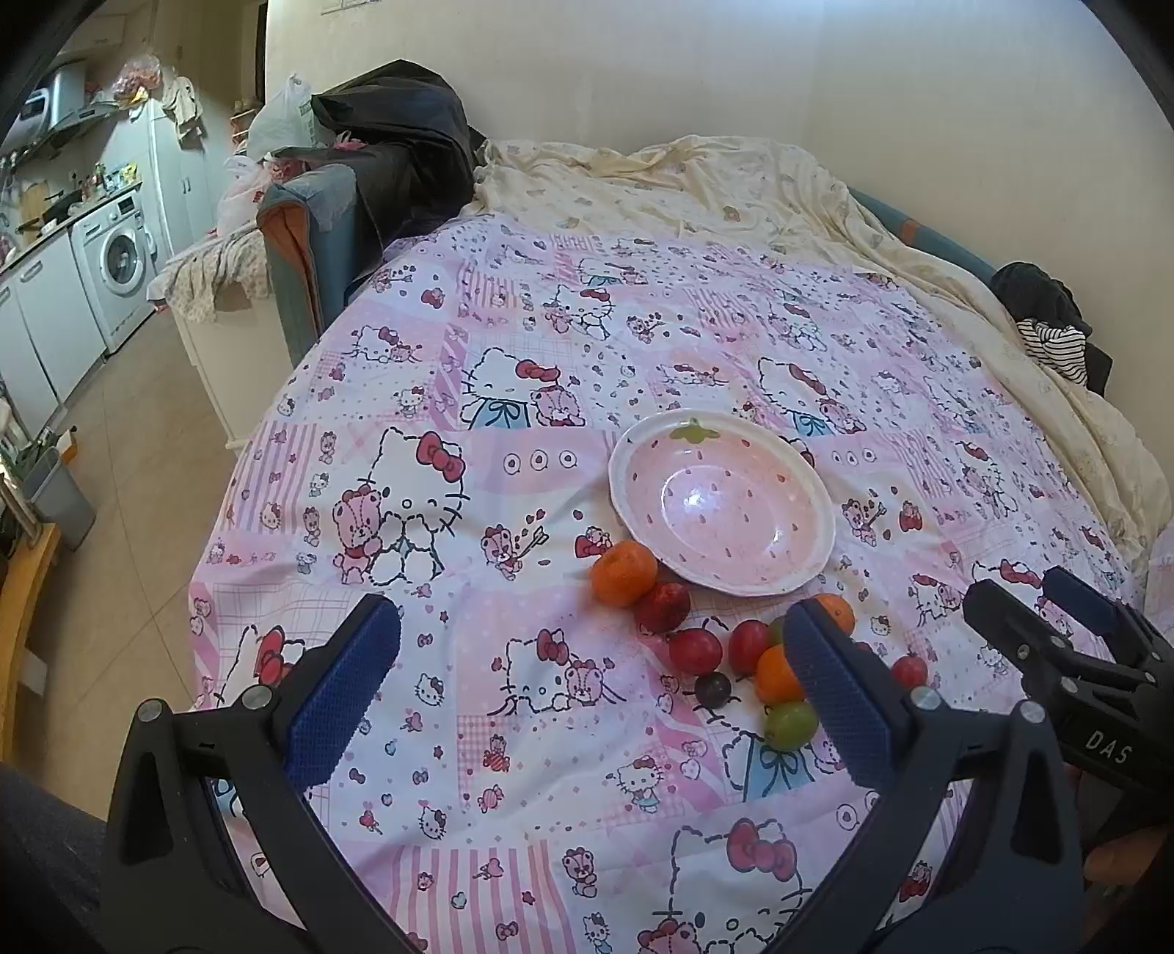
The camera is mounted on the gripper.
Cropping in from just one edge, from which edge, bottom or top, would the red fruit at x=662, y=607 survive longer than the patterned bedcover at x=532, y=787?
Bottom.

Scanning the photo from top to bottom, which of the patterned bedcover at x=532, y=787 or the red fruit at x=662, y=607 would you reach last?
The patterned bedcover.

